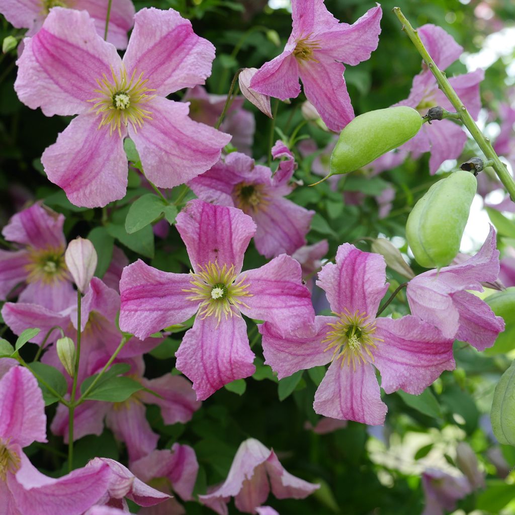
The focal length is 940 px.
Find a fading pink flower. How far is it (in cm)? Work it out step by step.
Location: (118, 101)
Edges: (34, 36), (206, 169)
Span in the image = sqrt((206 - 34)**2 + (169 - 36)**2) = 217 px
Actual span ~ 7.9 cm
Depth = focal length * actual span / span in the image = 940 * 7.9 / 217 = 34.2 cm
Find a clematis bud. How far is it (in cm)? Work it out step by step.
Location: (81, 261)
Edges: (79, 237), (83, 292)
Span in the image = sqrt((83 - 79)**2 + (292 - 237)**2) = 55 px
Actual span ~ 2.1 cm
Depth = focal length * actual span / span in the image = 940 * 2.1 / 55 = 35.9 cm
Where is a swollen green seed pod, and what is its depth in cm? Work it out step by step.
Location: (372, 137)
Edges: (322, 179), (416, 111)
Span in the image = sqrt((416 - 322)**2 + (179 - 111)**2) = 116 px
Actual span ~ 4.1 cm
Depth = focal length * actual span / span in the image = 940 * 4.1 / 116 = 33.2 cm
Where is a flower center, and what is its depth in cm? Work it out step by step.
Location: (122, 100)
Edges: (110, 135), (134, 70)
Span in the image = sqrt((134 - 110)**2 + (135 - 70)**2) = 69 px
Actual span ~ 2.6 cm
Depth = focal length * actual span / span in the image = 940 * 2.6 / 69 = 35.4 cm
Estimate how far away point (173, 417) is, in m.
0.401
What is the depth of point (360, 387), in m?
0.346
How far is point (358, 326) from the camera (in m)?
0.349
